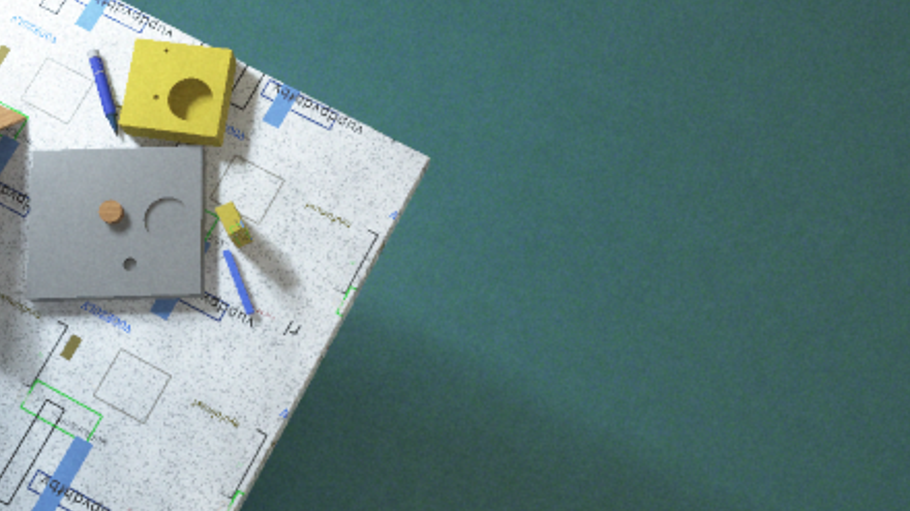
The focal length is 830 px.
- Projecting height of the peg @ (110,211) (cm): 1.0
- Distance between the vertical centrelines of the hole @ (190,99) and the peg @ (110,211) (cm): 15.5
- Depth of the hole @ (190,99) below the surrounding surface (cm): 2.0
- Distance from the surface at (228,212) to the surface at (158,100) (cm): 16.7
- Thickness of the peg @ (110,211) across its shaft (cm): 2.5
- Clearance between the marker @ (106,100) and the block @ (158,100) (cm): 0.8
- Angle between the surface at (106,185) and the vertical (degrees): 90
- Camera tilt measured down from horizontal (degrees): 75
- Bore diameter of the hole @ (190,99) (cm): 5.2
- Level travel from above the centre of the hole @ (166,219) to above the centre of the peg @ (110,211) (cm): 6.1
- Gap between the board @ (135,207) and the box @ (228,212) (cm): 2.3
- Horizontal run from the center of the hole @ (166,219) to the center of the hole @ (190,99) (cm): 13.9
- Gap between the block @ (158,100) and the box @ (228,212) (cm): 8.6
